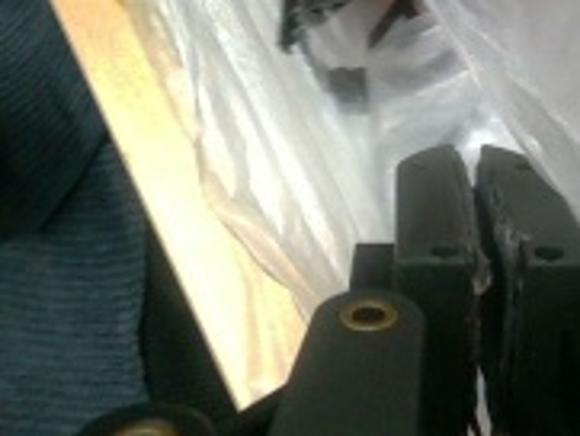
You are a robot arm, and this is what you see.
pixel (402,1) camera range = 0.129 m
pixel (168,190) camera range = 0.156 m
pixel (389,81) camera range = 0.129 m
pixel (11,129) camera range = 0.243 m
